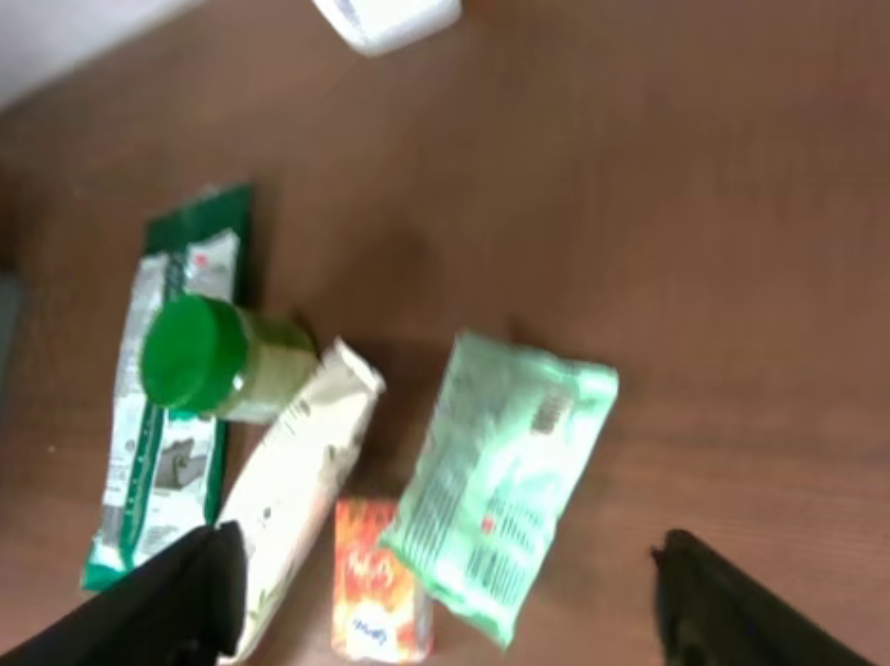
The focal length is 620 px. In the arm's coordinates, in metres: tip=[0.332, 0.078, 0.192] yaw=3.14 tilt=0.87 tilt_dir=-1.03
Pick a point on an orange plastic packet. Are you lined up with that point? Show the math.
Orange plastic packet: pixel (381, 602)
Spot straight below the gripper: (683, 536)
Error right in the picture ≈ -0.141 m
Error up in the picture ≈ -0.033 m
Picture right, in the arm's axes = (cos(yaw), sin(yaw)) = (cos(3.14), sin(3.14)) = (-1.000, 0.002)
Picture up, in the arm's axes = (-sin(yaw), cos(yaw)) = (-0.002, -1.000)
Move = error right * picture right + error up * picture up = -0.141 * (-1.000, 0.002) + (-0.033) * (-0.002, -1.000) = (0.141, 0.033) m
Goal = tip + move = (0.332, 0.078) + (0.141, 0.033) = (0.473, 0.111) m
Distance to move = sqrt(0.141^2 + 0.033^2) = 0.145 m
Lined up (within 0.02 m)? 0.145 >= 0.02, so no
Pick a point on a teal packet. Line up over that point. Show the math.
Teal packet: pixel (523, 400)
Spot straight below the gripper: (683, 536)
Error right in the picture ≈ -0.060 m
Error up in the picture ≈ 0.061 m
Picture right, in the arm's axes = (cos(yaw), sin(yaw)) = (cos(3.14), sin(3.14)) = (-1.000, 0.002)
Picture up, in the arm's axes = (-sin(yaw), cos(yaw)) = (-0.002, -1.000)
Move = error right * picture right + error up * picture up = -0.060 * (-1.000, 0.002) + 0.061 * (-0.002, -1.000) = (0.060, -0.061) m
Goal = tip + move = (0.332, 0.078) + (0.060, -0.061) = (0.392, 0.017) m
Distance to move = sqrt(0.060^2 + (-0.061)^2) = 0.086 m
Lined up before moving (within 0.02 m)? 0.086 >= 0.02, so no
